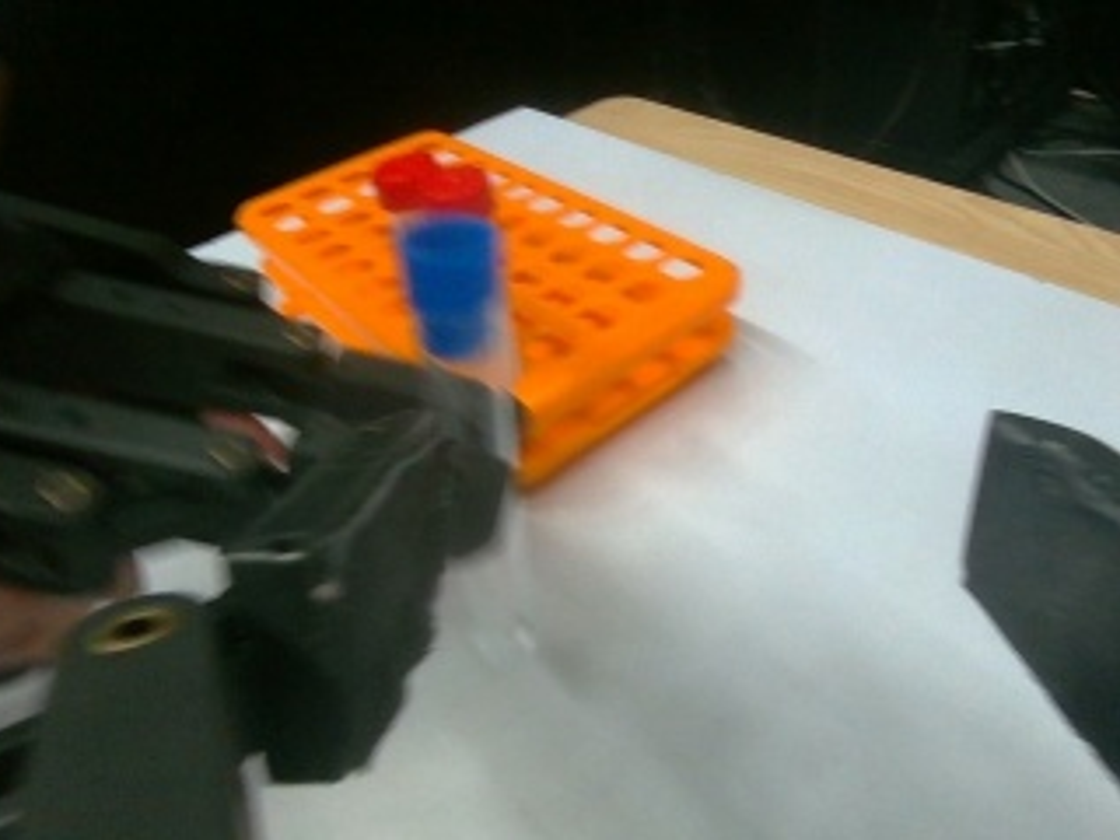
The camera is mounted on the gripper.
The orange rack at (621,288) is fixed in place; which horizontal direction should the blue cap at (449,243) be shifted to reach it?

Right.

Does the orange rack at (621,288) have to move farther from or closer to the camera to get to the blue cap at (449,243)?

Closer.

